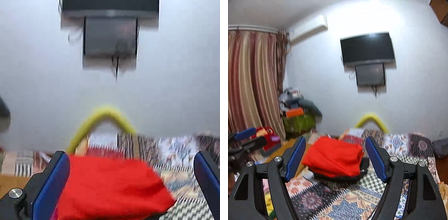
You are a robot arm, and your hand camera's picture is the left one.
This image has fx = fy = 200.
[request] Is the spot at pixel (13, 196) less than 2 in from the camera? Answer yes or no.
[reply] No.
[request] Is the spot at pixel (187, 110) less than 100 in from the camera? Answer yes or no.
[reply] Yes.
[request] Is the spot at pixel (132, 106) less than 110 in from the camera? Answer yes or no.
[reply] Yes.
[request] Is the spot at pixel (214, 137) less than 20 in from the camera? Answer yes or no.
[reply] No.
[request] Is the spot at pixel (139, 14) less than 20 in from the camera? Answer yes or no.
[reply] No.
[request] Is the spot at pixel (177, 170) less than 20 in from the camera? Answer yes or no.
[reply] No.
